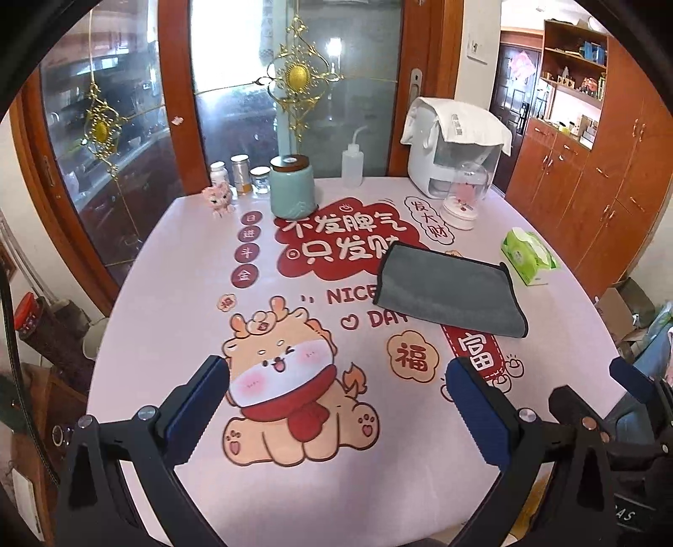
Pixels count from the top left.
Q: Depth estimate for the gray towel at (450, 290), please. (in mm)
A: Roughly 453 mm
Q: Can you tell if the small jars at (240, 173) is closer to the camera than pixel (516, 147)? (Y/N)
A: Y
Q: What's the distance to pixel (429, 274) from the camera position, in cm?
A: Roughly 48.2 cm
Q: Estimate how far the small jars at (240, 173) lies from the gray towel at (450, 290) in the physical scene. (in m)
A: Roughly 0.619 m
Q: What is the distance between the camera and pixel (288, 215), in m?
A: Roughly 0.590 m
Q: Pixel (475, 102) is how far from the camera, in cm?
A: Roughly 61.2 cm
